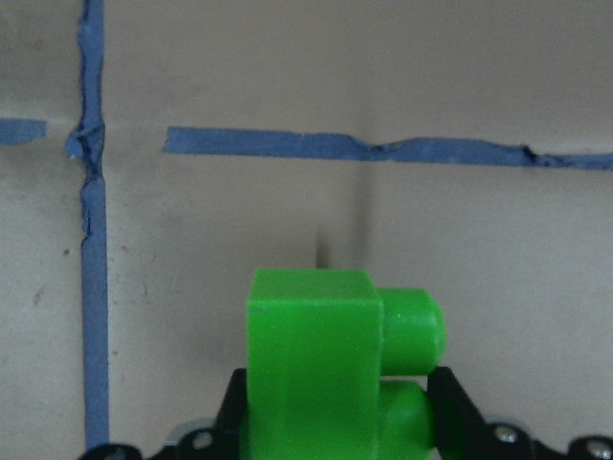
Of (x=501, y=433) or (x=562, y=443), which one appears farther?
(x=562, y=443)

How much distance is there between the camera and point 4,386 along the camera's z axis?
0.617 feet

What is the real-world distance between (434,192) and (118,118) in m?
0.130

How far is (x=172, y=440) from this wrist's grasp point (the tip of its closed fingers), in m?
0.084

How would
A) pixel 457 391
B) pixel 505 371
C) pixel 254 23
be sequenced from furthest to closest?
pixel 505 371
pixel 254 23
pixel 457 391

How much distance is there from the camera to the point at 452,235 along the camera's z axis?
0.186 meters

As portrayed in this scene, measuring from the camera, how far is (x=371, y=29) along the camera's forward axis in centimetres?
17.4

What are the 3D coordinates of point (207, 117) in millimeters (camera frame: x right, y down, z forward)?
(-40, -44, 176)

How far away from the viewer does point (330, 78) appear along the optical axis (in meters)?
0.176

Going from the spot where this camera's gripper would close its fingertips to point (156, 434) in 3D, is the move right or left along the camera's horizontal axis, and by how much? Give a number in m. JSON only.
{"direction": "left", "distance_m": 0.078}

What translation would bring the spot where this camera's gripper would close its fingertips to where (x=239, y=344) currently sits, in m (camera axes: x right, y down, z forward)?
(-0.041, -0.009, 0.029)

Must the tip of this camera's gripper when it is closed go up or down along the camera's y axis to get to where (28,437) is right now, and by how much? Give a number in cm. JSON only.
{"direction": "down", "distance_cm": 3.2}

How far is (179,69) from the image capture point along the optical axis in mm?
173

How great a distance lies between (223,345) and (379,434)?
0.259 ft

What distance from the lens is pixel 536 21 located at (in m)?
0.176

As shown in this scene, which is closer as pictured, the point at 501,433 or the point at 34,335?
the point at 501,433

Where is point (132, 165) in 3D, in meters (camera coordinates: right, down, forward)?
(-0.070, -0.026, 0.177)

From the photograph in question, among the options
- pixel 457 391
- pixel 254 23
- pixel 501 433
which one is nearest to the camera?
pixel 501 433

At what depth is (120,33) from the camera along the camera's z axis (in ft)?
0.558

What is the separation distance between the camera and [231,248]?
183 mm

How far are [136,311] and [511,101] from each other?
0.579 ft

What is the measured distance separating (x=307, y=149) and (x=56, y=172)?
0.330ft

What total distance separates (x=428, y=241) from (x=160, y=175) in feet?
0.371

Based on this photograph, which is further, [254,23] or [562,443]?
[562,443]

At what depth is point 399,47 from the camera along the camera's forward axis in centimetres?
17.5

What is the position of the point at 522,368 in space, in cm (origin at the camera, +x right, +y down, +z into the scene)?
(9.4, 6.1, 19.6)

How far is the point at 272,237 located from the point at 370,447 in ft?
0.284
